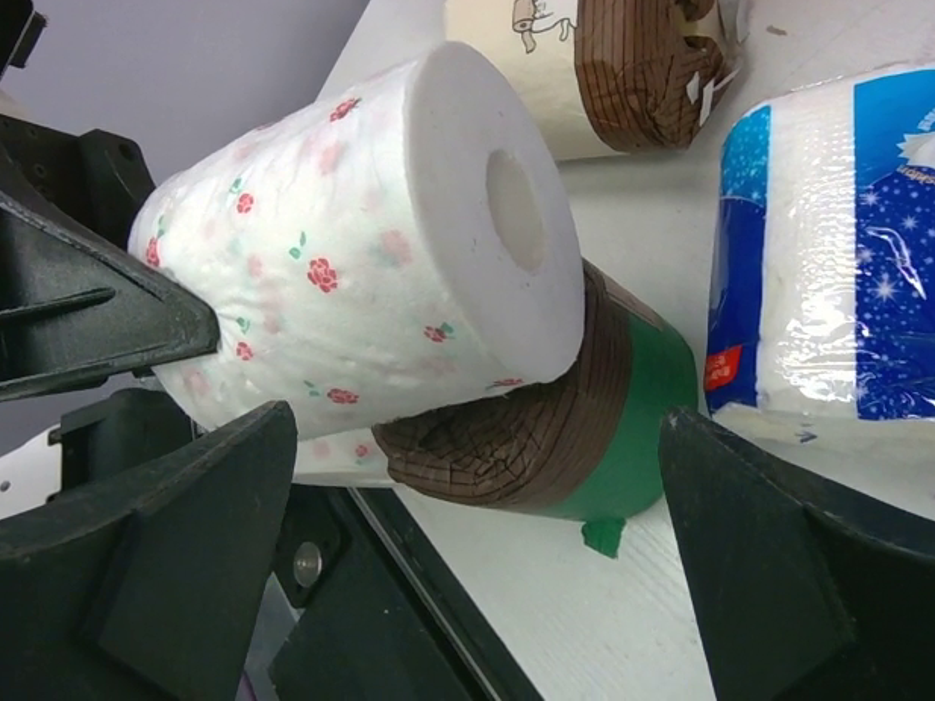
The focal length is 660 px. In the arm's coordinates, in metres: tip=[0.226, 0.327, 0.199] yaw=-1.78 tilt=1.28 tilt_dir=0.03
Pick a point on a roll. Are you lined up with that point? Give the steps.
Roll: at (888, 318)
Going straight down, the gripper lands at: (756, 484)
Offset right in the image ≈ 0.074 m
Offset up in the image ≈ 0.033 m
Image right, in the arm's axes = (cos(yaw), sin(yaw)) = (cos(-1.78), sin(-1.78)) = (-0.208, -0.978)
Image up, in the arm's axes = (-sin(yaw), cos(yaw)) = (0.978, -0.208)
Move = offset right · image right + offset up · image up = 0.074 · (-0.208, -0.978) + 0.033 · (0.978, -0.208) = (0.017, -0.079) m
Target = tip + move = (0.226, 0.327) + (0.017, -0.079) = (0.243, 0.248) m
Distance to move = √(0.017² + (-0.079)²) = 0.081 m
Lined up (within 0.02 m)? 0.081 ≥ 0.02, so no
